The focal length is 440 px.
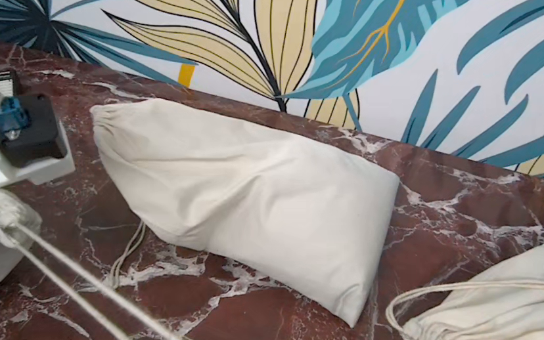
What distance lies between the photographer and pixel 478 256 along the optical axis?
45.2cm

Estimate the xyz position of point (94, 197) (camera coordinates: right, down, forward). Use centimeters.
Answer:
(-19.0, 3.0, 50.5)

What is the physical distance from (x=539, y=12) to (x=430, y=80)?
0.438 feet

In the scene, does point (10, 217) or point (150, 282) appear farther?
point (150, 282)

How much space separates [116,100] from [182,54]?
107mm

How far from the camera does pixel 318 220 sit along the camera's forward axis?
376 mm

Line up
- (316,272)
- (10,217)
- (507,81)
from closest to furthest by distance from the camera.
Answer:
1. (10,217)
2. (316,272)
3. (507,81)

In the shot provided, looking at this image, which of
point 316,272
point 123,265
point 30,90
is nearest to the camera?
point 316,272

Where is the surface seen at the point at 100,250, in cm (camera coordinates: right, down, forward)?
(-16.7, 7.6, 45.3)

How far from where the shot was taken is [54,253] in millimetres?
447

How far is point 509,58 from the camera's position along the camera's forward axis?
1.652 feet

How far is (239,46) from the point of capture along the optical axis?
61.0 centimetres

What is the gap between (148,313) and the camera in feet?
1.316

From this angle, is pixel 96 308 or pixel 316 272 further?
pixel 96 308

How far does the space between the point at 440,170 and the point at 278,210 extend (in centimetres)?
27.2

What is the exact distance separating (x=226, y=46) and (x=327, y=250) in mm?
344

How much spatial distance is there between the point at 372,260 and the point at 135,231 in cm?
24.7

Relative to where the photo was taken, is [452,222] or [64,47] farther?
[64,47]

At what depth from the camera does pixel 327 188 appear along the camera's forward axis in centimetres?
38.8

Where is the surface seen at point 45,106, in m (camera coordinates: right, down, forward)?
(-0.136, -0.034, 0.289)

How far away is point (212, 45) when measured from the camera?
624 millimetres

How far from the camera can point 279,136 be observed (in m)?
0.448

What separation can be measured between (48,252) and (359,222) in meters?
0.302
